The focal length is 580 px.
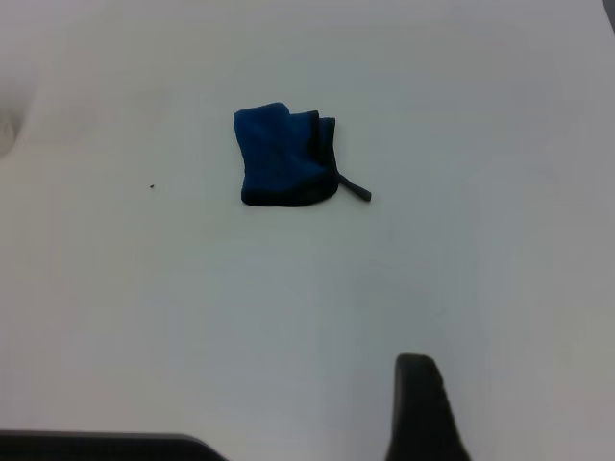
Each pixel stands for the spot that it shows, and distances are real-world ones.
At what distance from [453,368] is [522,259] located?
0.421 ft

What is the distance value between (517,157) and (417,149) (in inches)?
3.96

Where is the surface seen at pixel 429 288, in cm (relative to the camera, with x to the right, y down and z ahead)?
(11.3, 4.7, 52.2)

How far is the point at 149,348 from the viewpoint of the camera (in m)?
0.495

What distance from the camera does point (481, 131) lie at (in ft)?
2.038

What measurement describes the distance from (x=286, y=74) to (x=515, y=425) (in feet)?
1.426

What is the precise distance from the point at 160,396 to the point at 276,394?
93 millimetres

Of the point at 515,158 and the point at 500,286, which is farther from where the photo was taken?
the point at 515,158

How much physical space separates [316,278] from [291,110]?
209 mm

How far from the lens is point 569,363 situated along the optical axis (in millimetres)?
484

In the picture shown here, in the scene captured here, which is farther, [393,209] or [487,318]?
[393,209]

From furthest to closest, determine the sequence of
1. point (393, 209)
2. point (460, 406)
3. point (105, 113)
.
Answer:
point (105, 113), point (393, 209), point (460, 406)

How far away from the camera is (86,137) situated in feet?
2.036

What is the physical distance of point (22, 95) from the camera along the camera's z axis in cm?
65.5

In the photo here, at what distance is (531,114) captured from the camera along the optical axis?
632 mm

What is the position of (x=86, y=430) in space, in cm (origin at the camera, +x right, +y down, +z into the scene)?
(-16.8, 15.2, 45.8)

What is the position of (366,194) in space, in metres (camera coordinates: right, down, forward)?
(0.064, -0.040, 0.575)

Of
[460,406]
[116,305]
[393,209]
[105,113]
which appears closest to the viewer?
[460,406]

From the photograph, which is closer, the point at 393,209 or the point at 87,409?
the point at 87,409

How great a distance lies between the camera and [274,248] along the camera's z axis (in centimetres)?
54.6

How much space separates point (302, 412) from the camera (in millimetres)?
464

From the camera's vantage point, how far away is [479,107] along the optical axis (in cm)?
63.9

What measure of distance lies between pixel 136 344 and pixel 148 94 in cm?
29.7
